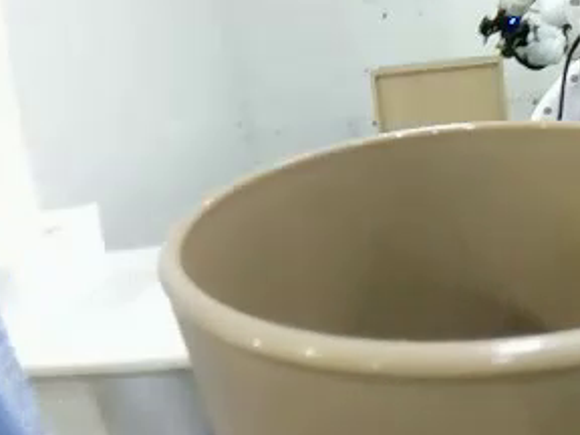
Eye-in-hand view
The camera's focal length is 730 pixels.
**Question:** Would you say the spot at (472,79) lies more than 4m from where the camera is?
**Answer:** no

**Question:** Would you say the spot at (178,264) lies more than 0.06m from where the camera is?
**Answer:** yes

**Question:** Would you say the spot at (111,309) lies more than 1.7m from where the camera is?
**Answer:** no

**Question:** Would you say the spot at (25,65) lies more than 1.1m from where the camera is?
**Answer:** yes

